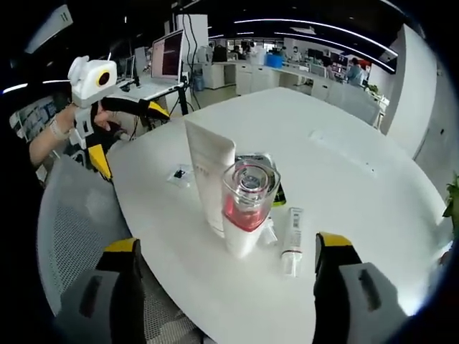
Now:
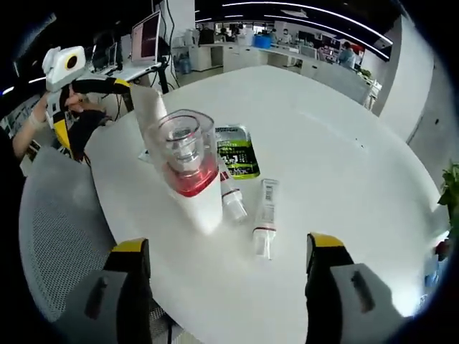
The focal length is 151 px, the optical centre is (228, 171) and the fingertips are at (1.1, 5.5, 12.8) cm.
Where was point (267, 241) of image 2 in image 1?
[294, 262]
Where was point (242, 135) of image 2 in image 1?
[267, 163]
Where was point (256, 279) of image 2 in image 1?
[283, 295]
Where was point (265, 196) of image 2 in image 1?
[293, 223]
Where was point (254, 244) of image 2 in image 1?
[283, 264]
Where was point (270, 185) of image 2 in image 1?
[296, 213]
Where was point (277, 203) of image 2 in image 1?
[303, 228]
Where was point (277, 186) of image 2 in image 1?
[302, 213]
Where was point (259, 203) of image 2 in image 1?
[288, 229]
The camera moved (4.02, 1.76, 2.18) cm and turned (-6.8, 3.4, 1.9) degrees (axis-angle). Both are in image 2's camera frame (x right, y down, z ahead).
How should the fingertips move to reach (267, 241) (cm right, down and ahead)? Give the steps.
Same point in image 1: (294, 262)
Lens distortion: too large to triangulate
Depth: about 16.8 cm
Right of the camera: about 4.9 cm
Down from the camera: about 8.7 cm
From the fingertips = (right, down, depth) - fingertips = (4.9, 8.7, 16.8) - (1.1, 5.5, 12.8) = (3.8, 3.2, 4.0) cm
If I closed now, would that point be between the fingertips? no
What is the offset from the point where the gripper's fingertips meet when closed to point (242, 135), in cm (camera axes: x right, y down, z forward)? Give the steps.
Same point in image 1: (267, 163)
Lens distortion: too large to triangulate
Depth: about 32.8 cm
Right of the camera: about 3.1 cm
Down from the camera: about -8.0 cm
From the fingertips = (right, down, depth) - fingertips = (3.1, -8.0, 32.8) - (1.1, 5.5, 12.8) = (2.0, -13.5, 20.0) cm
If I closed now, would that point be between the fingertips? no
